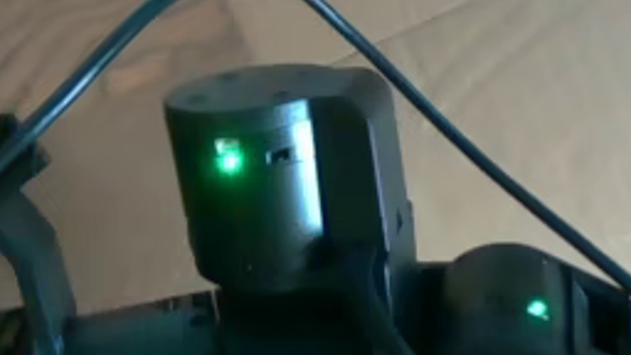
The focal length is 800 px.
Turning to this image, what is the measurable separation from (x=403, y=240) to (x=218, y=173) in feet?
0.210

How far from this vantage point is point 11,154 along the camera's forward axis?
0.817 ft

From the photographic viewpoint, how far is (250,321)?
0.256 meters

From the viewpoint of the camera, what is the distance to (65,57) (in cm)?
58.5

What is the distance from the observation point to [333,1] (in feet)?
2.724

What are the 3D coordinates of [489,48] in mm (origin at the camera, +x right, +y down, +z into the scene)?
(172, -126, 801)

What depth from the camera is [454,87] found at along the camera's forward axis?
0.824 metres

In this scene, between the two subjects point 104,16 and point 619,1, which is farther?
point 619,1

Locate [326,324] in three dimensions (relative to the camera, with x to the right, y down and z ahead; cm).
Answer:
(0.4, 4.7, 25.2)

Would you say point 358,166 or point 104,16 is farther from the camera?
point 104,16

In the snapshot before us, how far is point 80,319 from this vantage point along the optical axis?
27.0 cm

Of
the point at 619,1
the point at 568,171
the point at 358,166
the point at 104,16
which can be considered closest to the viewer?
the point at 358,166

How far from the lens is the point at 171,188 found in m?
0.643

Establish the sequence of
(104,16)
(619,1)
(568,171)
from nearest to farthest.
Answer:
(104,16)
(619,1)
(568,171)

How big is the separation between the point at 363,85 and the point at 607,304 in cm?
10.7

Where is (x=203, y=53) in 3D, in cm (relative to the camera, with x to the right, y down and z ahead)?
(-10.4, -11.4, 77.5)

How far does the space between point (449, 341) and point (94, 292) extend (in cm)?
34.2

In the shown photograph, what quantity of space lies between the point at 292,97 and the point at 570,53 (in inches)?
24.10

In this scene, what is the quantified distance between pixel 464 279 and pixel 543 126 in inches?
23.19

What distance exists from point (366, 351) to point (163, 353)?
6.5 centimetres

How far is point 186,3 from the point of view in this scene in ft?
2.556

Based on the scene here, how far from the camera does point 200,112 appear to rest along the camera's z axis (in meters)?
0.225
